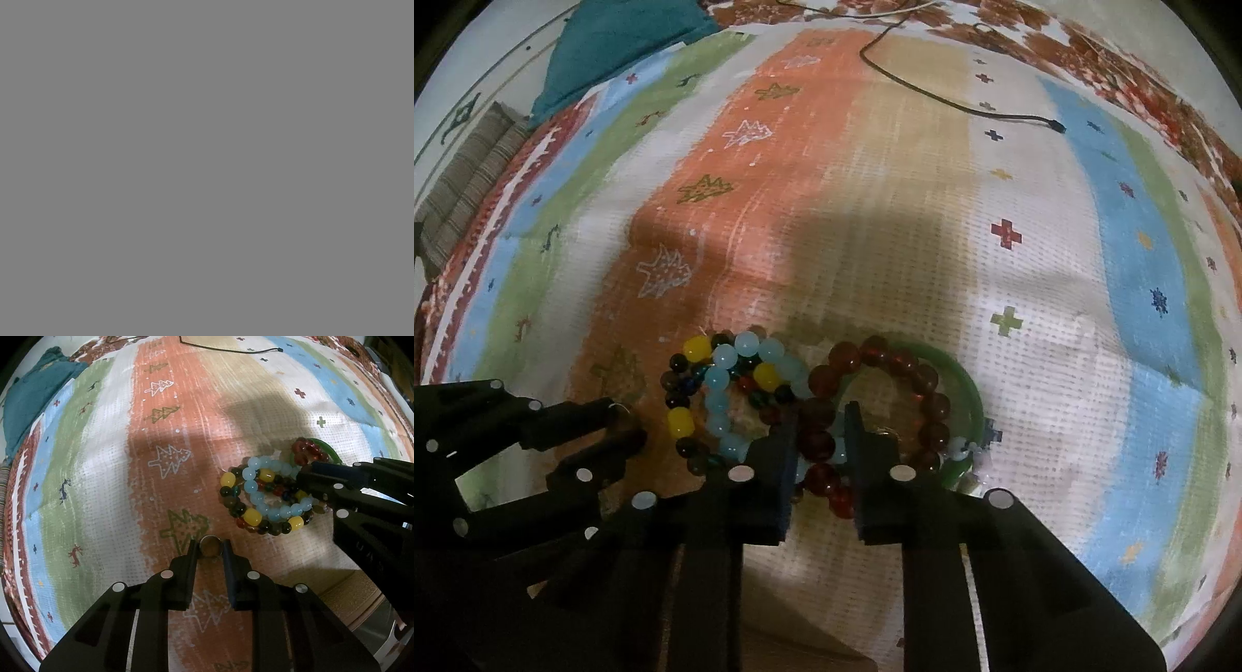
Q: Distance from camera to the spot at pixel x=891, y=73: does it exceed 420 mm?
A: No.
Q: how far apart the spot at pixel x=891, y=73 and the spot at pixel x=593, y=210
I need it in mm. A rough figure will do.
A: The estimated distance from the spot at pixel x=593, y=210 to the spot at pixel x=891, y=73 is 293 mm.
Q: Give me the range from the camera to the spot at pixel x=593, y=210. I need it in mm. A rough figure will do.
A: The photo places the spot at pixel x=593, y=210 at a depth of 187 mm.
